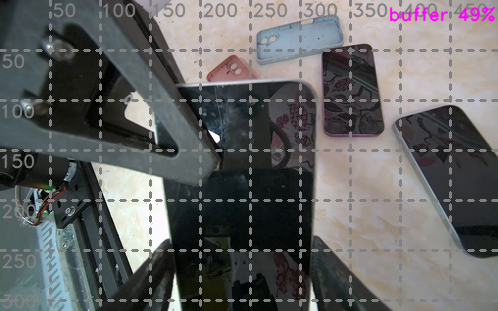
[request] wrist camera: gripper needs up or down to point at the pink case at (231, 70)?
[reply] Up.
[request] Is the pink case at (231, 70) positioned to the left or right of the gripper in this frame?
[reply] Left.
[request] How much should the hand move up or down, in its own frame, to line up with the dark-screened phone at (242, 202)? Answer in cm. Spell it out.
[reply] Up three centimetres.
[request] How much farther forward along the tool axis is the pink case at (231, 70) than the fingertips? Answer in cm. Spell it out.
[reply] Thirty centimetres.
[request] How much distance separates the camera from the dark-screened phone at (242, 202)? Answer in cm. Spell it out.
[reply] Eight centimetres.
